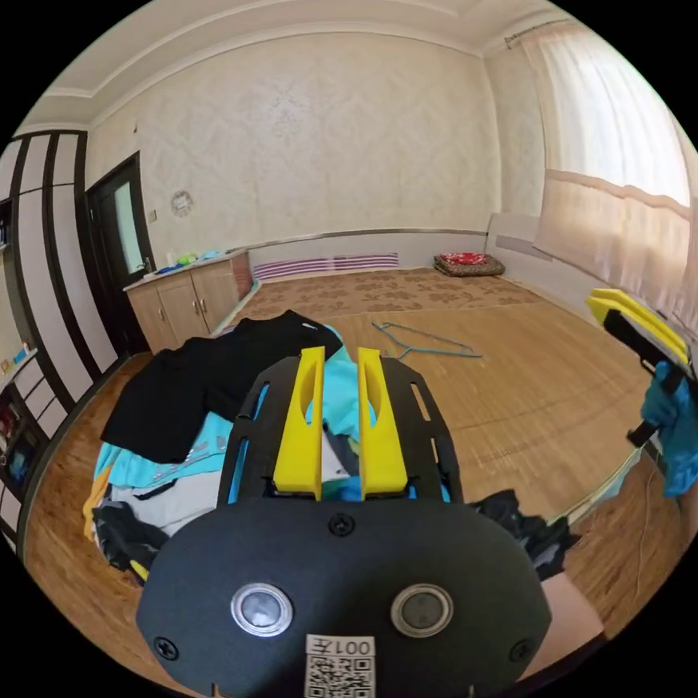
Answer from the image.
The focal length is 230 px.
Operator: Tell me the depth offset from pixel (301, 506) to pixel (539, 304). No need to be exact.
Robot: Pixel (539, 304) is farther by 98cm.
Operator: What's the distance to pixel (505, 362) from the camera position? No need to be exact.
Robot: It's roughly 63cm from the lens.
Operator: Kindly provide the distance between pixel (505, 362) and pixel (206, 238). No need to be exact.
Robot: It's about 221cm.
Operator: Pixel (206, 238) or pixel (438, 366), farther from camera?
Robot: Pixel (206, 238) is more distant.
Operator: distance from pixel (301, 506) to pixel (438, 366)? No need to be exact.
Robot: Straight line: 67cm.
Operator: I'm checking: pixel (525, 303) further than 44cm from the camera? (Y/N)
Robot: Y
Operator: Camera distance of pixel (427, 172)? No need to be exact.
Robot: Approximately 143cm.
